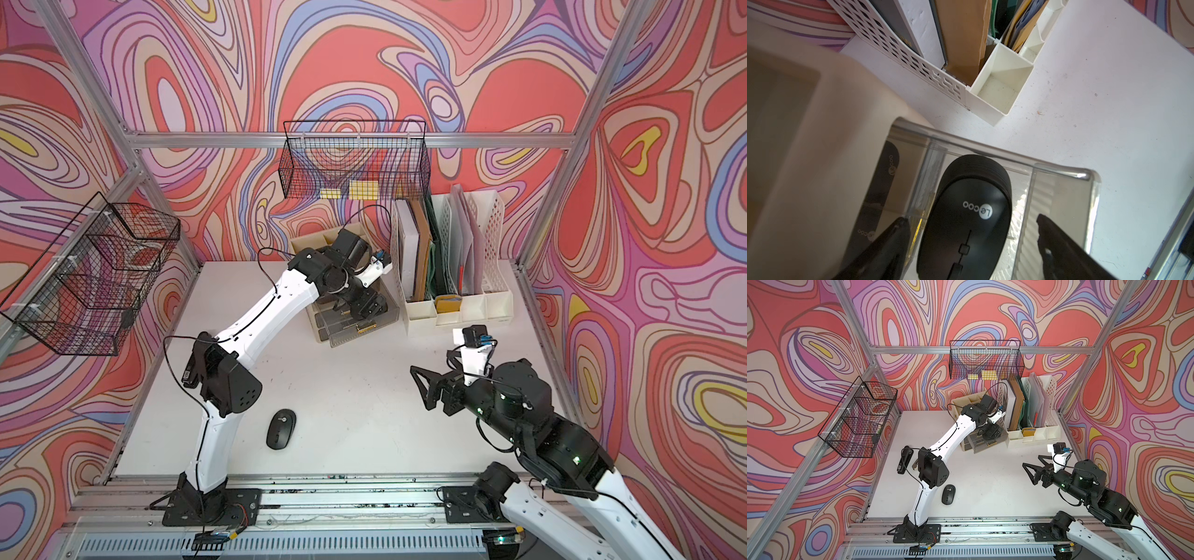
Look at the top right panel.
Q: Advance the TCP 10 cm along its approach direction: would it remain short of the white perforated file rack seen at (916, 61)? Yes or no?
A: yes
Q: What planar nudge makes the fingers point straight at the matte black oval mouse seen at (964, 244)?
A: left: 0.4 cm and down: 1.2 cm
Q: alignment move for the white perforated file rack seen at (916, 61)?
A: left: 8.8 cm and up: 7.7 cm
